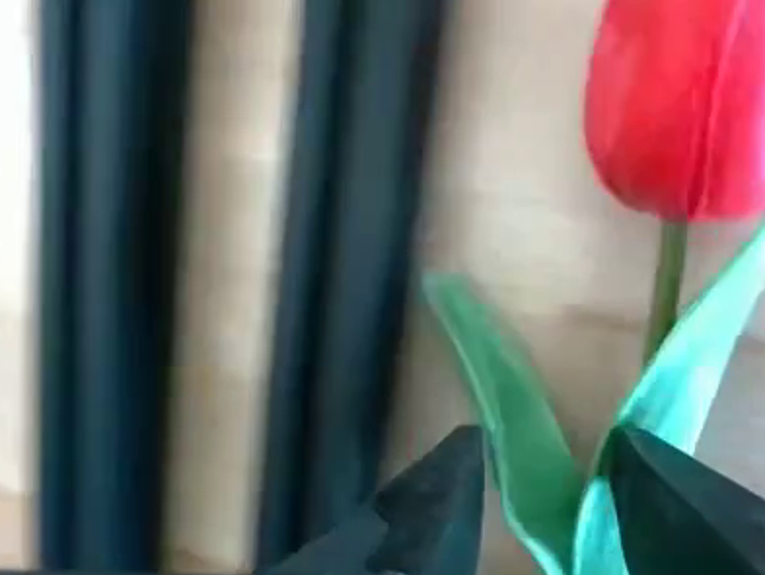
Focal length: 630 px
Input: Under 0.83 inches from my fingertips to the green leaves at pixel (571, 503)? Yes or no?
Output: yes
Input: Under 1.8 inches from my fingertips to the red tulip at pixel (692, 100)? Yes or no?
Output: no
